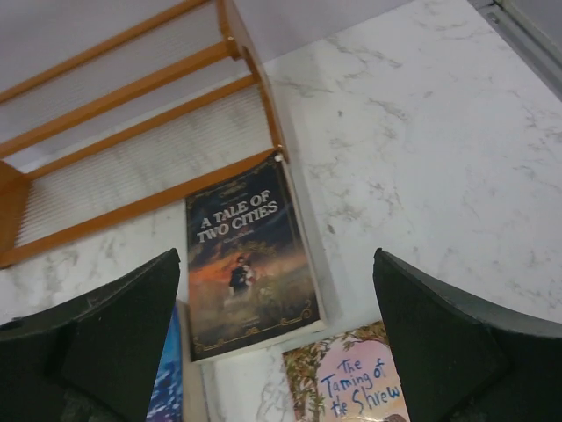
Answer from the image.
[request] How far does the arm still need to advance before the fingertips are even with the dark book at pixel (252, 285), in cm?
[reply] 9.2 cm
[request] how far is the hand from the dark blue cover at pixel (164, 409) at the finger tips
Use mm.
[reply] 255 mm
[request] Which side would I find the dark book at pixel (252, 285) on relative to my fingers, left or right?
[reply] left
